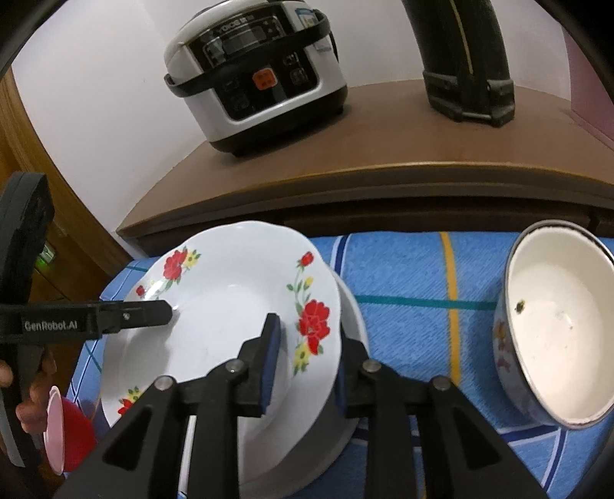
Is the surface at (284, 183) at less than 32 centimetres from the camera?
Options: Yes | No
Yes
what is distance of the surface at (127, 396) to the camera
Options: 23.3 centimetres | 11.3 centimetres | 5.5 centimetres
11.3 centimetres
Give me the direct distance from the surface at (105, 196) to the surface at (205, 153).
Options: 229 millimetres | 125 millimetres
229 millimetres
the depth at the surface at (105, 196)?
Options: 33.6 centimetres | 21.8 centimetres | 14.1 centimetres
33.6 centimetres
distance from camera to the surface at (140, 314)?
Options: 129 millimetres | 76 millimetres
129 millimetres
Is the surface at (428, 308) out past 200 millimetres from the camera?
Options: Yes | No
No
